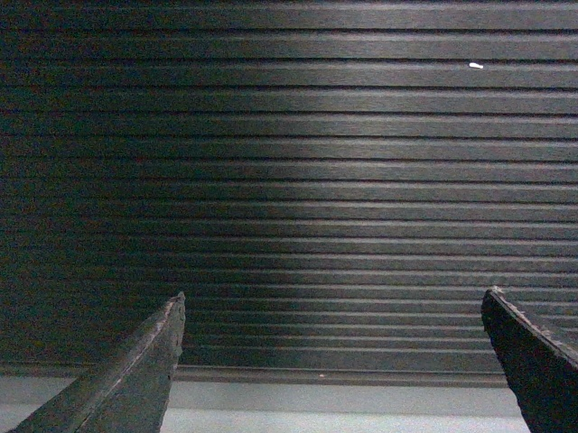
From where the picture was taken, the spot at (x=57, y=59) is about 31.2 centimeters away.
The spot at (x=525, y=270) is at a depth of 40.8 centimeters.
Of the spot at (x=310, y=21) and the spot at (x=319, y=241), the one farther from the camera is the spot at (x=319, y=241).
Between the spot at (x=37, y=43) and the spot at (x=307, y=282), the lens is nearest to the spot at (x=37, y=43).
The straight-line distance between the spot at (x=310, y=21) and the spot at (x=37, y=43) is 23.2 centimeters.
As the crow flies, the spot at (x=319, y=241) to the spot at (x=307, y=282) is 6.1 centimeters.
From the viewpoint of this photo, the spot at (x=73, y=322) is 45.4 centimeters away.
